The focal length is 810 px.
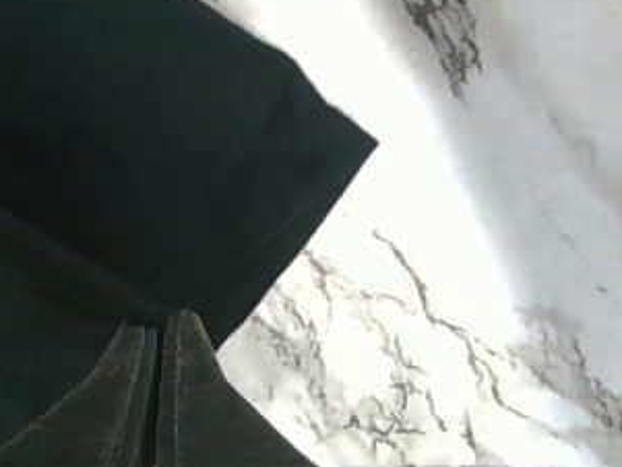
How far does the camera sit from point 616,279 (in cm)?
27.0

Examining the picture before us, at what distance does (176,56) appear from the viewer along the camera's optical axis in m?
0.21

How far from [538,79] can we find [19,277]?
158mm

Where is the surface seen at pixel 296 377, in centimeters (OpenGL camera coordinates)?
(-0.5, -4.5, -25.5)

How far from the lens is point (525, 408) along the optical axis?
27.7cm

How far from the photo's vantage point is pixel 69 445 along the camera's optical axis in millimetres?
83

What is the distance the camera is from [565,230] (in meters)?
0.26

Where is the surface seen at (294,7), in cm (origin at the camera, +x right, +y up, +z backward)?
(-0.5, 6.2, -22.2)

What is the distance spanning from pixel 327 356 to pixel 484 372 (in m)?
0.05

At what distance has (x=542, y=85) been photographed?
0.24m

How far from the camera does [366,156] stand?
239 mm

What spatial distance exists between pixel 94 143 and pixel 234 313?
0.217 feet

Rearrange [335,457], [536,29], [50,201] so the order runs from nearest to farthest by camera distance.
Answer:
[50,201]
[536,29]
[335,457]

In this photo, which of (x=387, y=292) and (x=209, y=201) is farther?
(x=387, y=292)

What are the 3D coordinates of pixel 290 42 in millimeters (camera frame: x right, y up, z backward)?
(-6, 53, -224)

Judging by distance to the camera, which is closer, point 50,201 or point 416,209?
point 50,201

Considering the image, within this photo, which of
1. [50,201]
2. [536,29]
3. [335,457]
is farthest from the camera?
[335,457]

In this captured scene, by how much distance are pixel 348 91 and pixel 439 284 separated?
0.07 m

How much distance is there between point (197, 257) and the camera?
0.23m

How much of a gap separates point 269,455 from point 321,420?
183mm

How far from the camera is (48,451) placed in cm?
8.1

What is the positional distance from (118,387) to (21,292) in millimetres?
126

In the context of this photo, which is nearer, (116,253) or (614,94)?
(116,253)
